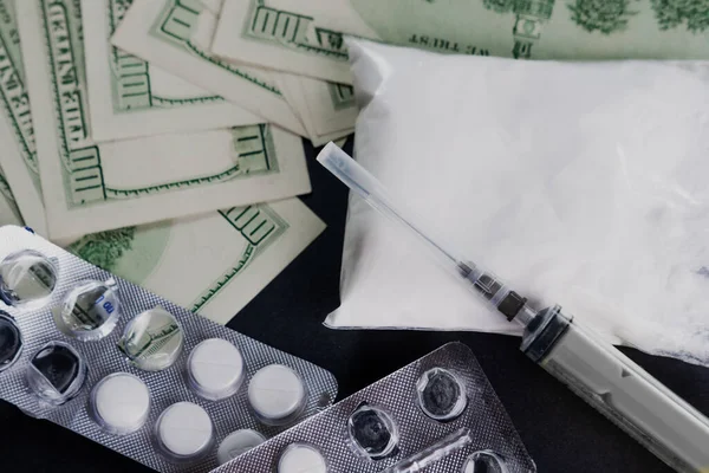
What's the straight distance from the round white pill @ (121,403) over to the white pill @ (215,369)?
roughly 2.2 cm
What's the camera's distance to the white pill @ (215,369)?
roughly 24.4 cm
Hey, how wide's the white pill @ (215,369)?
roughly 1.4 cm
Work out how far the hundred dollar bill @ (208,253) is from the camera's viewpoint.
roughly 26.2 cm
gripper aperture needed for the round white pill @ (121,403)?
roughly 1.3 cm
